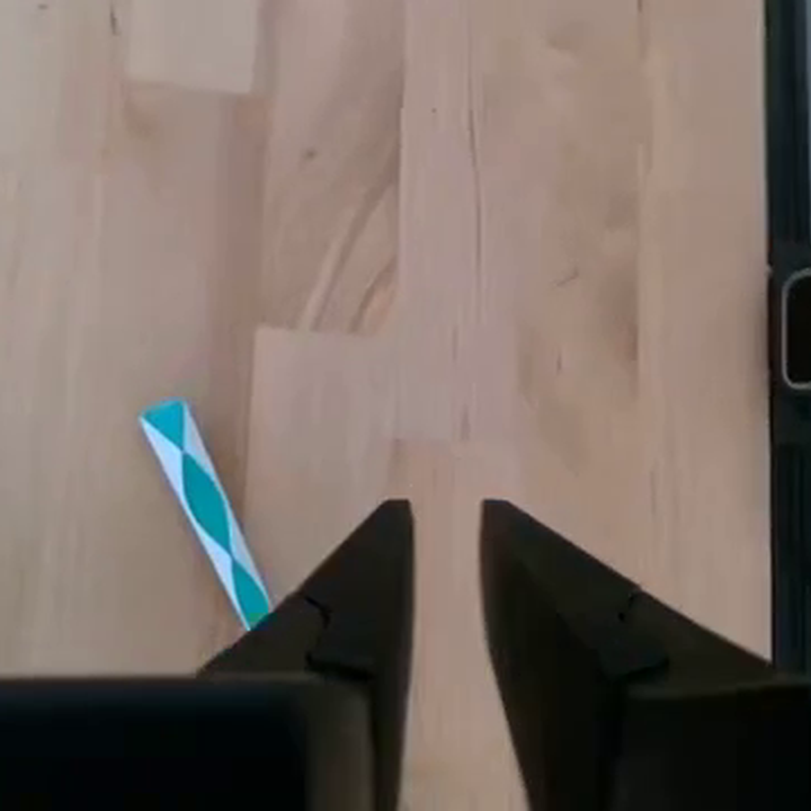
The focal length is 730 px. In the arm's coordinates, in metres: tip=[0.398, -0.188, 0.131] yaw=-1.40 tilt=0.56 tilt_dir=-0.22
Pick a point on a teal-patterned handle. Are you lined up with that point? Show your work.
Teal-patterned handle: at (203, 508)
Spot straight below the gripper: (323, 536)
Offset right in the image ≈ -0.038 m
Offset up in the image ≈ 0.009 m
Image right, in the arm's axes = (cos(yaw), sin(yaw)) = (cos(-1.40), sin(-1.40)) = (0.170, -0.985)
Image up, in the arm's axes = (-sin(yaw), cos(yaw)) = (0.985, 0.170)
Move = offset right × image right + offset up × image up = -0.038 × (0.170, -0.985) + 0.009 × (0.985, 0.170) = (0.002, 0.039) m
Goal = tip + move = (0.398, -0.188) + (0.002, 0.039) = (0.400, -0.149) m
Length of the move = √(0.002² + 0.039²) = 0.039 m
Lined up (within 0.02 m)? 0.039 ≥ 0.02, so no
